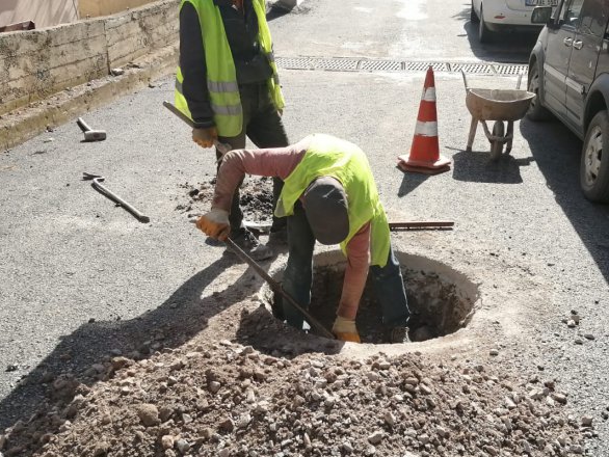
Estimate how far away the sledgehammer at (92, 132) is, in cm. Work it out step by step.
Opposite edges: (75, 120), (107, 138)
Physical size across the view ≈ 40.8 cm
Size in pixels = √((107 - 75)² + (138 - 120)²) = 37 px
Focal length ≈ 710 px
Depth = focal length · physical size / size in pixels = 710 · 40.8 / 37 = 782.9 cm
